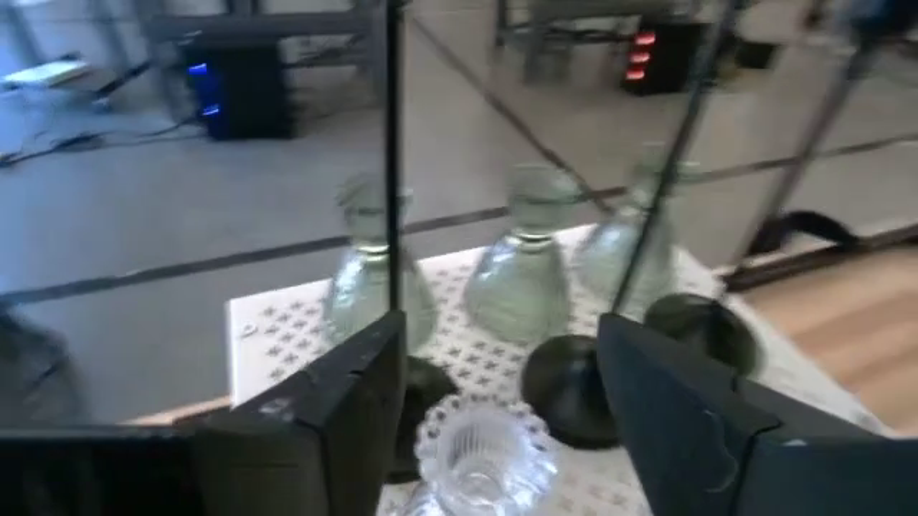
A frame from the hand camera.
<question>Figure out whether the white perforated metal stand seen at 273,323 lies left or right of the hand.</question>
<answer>It's left for the white perforated metal stand seen at 273,323.</answer>
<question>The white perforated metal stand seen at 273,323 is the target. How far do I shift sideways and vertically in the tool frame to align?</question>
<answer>To center the white perforated metal stand seen at 273,323 on the tool axis, the gripper moves 0.126 m left and 0.076 m down.</answer>
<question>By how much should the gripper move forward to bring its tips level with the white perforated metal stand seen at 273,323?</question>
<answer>Close to 0.156 m.</answer>
